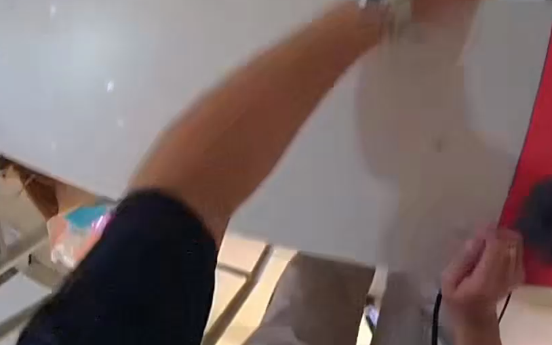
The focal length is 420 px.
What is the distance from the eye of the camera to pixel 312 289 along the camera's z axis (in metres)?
0.71

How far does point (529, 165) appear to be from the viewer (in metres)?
0.35

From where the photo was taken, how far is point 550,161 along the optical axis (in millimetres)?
343

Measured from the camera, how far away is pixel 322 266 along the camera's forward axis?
713 millimetres

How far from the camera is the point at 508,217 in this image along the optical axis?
378mm

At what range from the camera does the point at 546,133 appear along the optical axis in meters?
0.34
